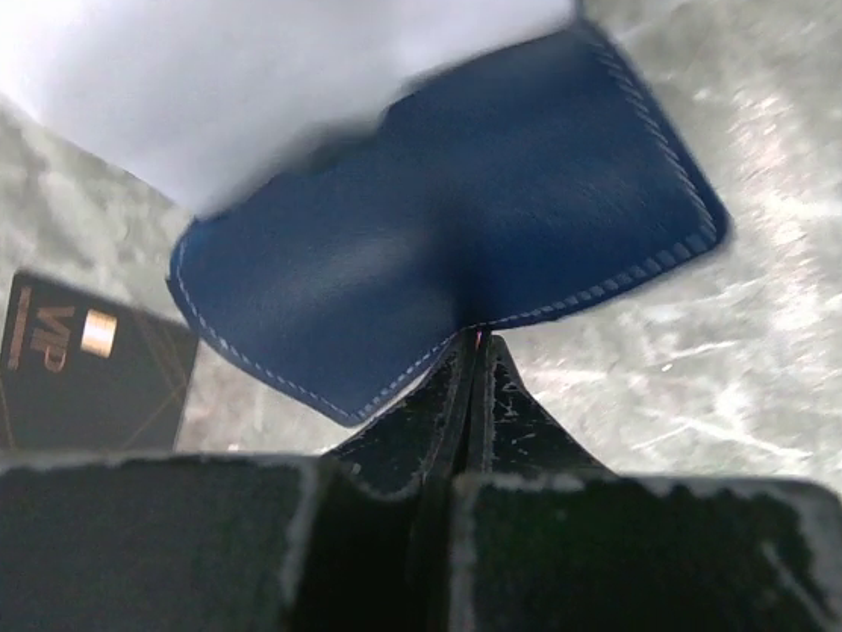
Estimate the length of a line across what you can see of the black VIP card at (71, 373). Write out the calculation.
Actual span ≈ 5.4 cm
Opposite edges: (0, 362), (185, 392)
Span in the image = √((185 − 0)² + (392 − 362)²) = 187 px
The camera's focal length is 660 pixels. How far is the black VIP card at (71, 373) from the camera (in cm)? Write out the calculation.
Distance = focal length × actual span / span in the image = 660 × 5.4 / 187 = 19.1 cm
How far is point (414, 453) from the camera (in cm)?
8.0
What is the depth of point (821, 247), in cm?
17.3
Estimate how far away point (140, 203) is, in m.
0.17
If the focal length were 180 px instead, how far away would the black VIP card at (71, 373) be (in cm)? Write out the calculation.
Distance = focal length × actual span / span in the image = 180 × 5.4 / 187 = 5.2 cm
